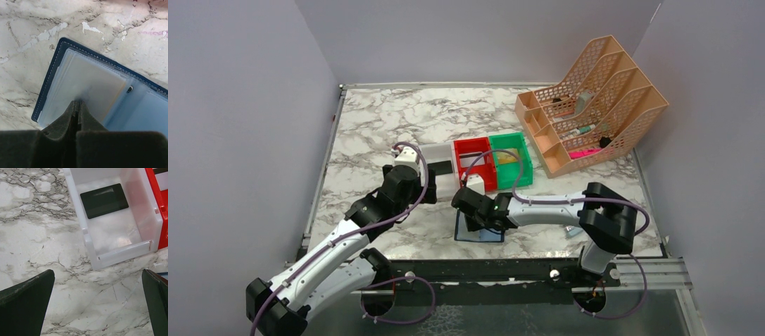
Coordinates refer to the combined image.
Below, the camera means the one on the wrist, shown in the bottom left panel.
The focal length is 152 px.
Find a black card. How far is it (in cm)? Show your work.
Location: (104, 200)
Endpoints: (100, 188), (108, 213)
Apparent span = √((108 - 100)² + (213 - 188)²) = 26 px
Physical span ≈ 5.3 cm
Depth = focal length · physical span / apparent span = 152 · 5.3 / 26 = 31.0 cm
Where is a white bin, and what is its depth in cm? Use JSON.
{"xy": [121, 248], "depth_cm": 24.8}
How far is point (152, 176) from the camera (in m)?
0.23
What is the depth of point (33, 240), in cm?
27.8
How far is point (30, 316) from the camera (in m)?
0.10
